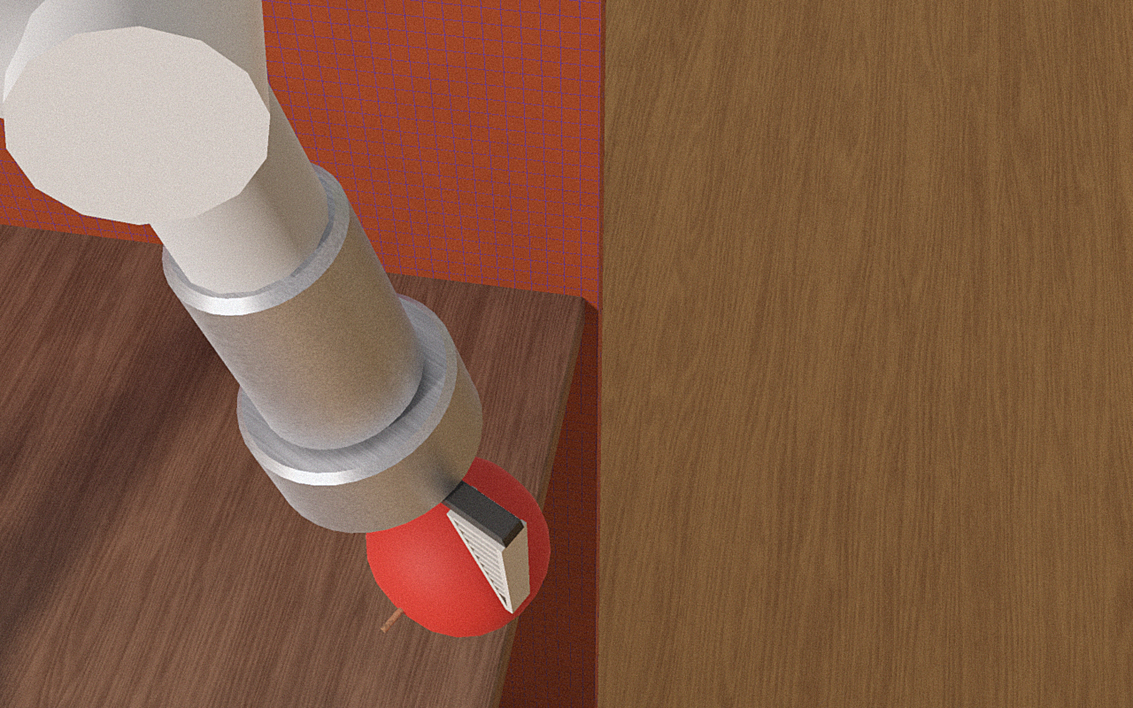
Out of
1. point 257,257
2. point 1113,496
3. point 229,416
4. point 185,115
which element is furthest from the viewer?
point 1113,496

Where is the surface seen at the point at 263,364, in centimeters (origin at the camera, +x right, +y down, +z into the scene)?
(-8.3, 0.3, 43.0)

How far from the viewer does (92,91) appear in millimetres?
336

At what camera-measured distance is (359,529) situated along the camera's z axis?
19.37 inches

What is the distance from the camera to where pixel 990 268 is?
210.0cm

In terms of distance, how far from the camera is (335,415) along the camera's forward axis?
1.489 ft

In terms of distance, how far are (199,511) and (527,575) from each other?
0.54 m

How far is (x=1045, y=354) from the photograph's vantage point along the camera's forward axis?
2004 millimetres

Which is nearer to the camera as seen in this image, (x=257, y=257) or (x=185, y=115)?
(x=185, y=115)

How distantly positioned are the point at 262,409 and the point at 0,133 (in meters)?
0.76

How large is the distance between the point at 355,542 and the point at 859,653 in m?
0.88

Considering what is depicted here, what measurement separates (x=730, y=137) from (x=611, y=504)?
66.2 centimetres

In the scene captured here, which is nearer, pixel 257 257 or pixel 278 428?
pixel 257 257

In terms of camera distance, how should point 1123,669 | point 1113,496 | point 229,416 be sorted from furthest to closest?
point 1113,496 → point 1123,669 → point 229,416

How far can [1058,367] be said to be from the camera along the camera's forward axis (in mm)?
1989

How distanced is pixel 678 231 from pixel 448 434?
169.2 cm

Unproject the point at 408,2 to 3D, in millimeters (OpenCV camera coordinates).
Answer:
(-97, -216, 971)

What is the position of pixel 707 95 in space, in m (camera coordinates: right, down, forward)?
(0.208, -0.382, 2.329)

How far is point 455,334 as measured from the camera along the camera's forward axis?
1.13 meters

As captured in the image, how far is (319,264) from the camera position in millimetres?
412

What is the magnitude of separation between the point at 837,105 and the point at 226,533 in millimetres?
1508

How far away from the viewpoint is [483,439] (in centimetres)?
106.8
